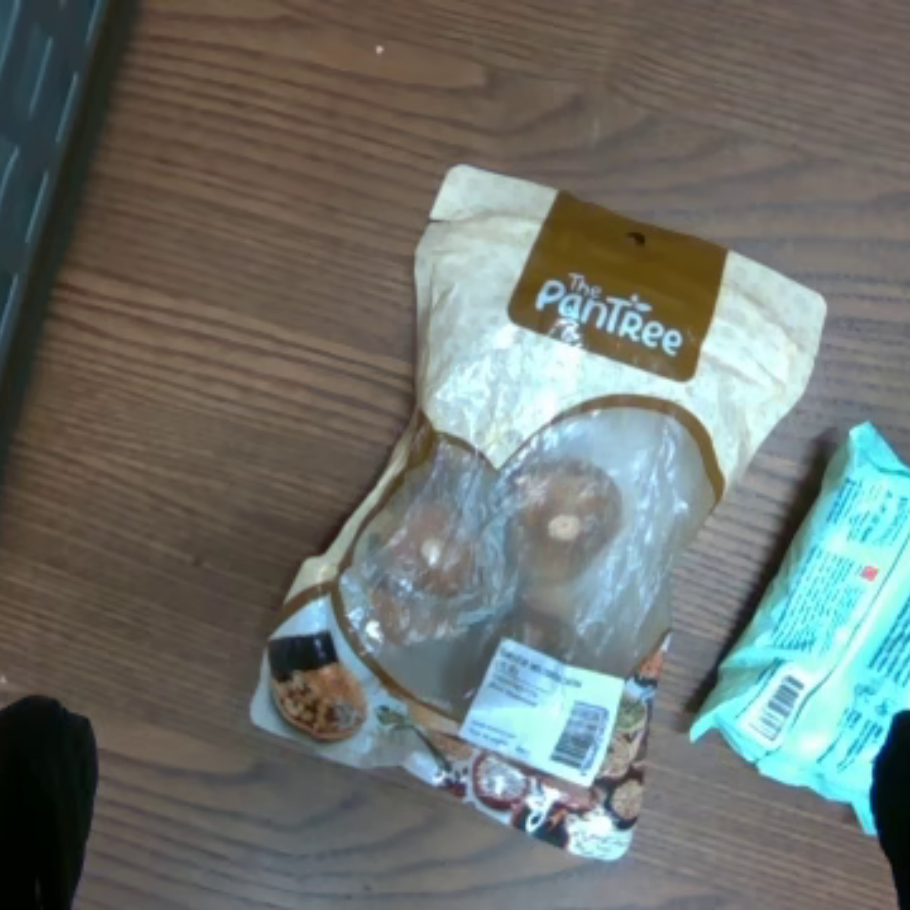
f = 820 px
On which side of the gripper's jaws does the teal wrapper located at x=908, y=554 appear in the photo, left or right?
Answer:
Right.
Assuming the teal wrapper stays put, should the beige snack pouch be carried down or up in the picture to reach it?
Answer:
Down.
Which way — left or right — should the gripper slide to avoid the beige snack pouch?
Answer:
Left.
